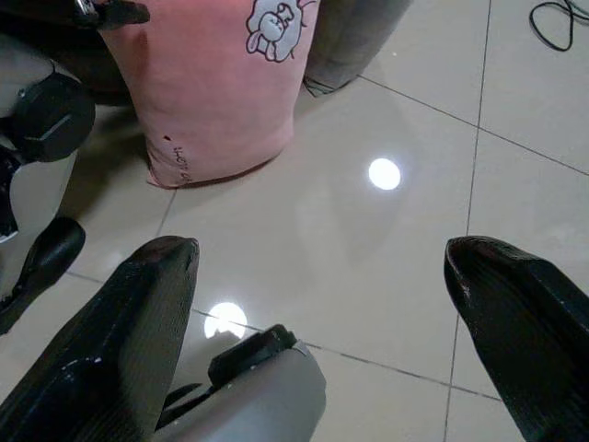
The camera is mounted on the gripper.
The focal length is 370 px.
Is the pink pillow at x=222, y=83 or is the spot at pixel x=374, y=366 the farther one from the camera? The spot at pixel x=374, y=366 is further.
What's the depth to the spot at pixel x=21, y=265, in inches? 19.2in from the camera.
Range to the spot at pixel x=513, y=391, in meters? Somewhere near 0.076m.
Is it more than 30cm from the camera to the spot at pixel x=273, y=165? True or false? true
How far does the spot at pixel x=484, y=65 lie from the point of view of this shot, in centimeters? About 90.5cm from the camera.
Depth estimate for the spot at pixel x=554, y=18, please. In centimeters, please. It's about 102.8cm away.
